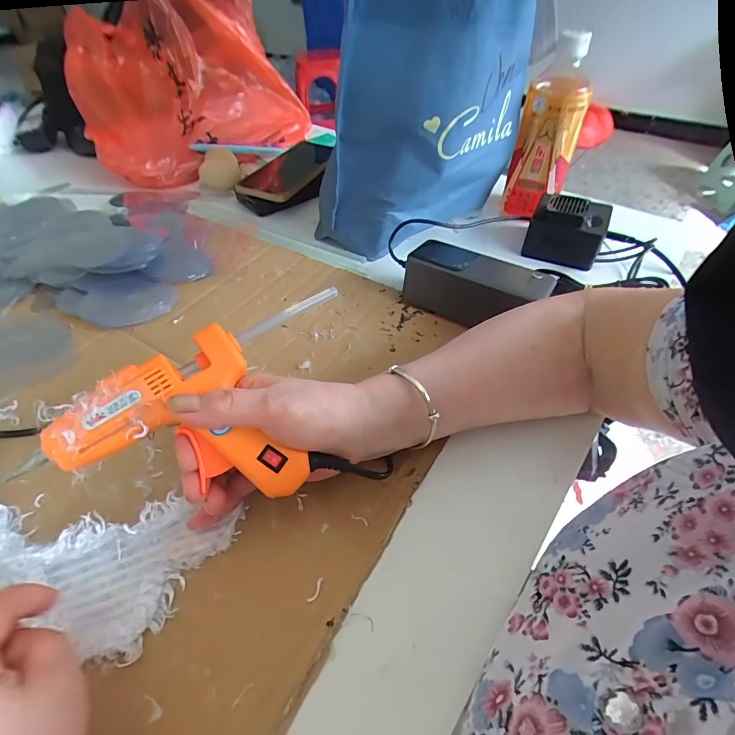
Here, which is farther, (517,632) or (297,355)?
(297,355)

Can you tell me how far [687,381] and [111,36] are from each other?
0.931m

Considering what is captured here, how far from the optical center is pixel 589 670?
172mm

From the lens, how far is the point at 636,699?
6.23 inches

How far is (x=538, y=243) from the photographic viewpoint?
46.0 cm

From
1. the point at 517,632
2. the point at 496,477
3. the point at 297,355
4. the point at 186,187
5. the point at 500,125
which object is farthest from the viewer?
the point at 186,187

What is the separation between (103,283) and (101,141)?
0.343 meters

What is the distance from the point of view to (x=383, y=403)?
26.7 centimetres

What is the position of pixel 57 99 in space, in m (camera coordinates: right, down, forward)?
(-0.514, -0.445, 0.689)

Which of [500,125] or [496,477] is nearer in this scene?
[496,477]

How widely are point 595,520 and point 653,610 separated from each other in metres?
0.050

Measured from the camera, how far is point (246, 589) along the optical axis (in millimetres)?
246

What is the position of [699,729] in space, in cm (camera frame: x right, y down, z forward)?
(11.0, 12.0, 13.8)

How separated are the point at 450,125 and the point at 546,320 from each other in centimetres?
22.0

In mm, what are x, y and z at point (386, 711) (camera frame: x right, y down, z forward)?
(10, 177, 214)

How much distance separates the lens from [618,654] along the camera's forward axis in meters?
0.169

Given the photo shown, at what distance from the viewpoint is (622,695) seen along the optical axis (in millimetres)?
161

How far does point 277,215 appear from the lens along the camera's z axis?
1.848 feet

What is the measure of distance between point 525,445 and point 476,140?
1.030ft

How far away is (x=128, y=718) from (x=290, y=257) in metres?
0.402

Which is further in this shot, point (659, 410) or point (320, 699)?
point (659, 410)

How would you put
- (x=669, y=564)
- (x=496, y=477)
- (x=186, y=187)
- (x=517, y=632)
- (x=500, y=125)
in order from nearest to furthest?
(x=669, y=564)
(x=517, y=632)
(x=496, y=477)
(x=500, y=125)
(x=186, y=187)

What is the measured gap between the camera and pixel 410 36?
363 mm
